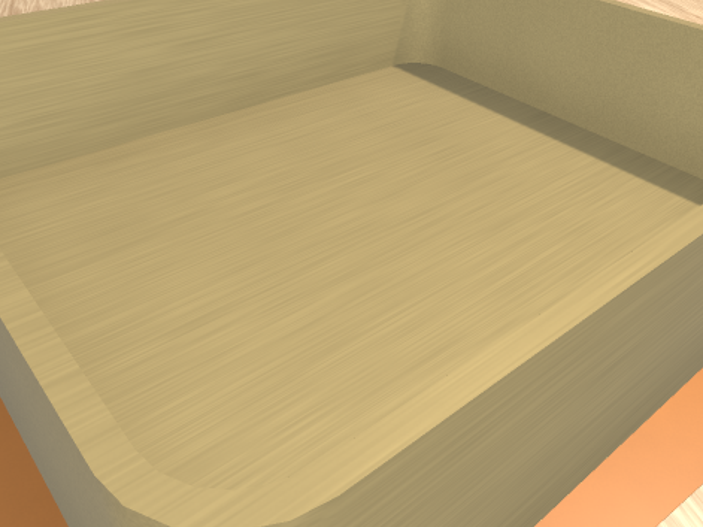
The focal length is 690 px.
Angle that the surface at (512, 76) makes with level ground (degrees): 90 degrees
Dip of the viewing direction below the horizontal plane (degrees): 37 degrees
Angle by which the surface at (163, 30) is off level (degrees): 90 degrees
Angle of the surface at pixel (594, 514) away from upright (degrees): 90 degrees
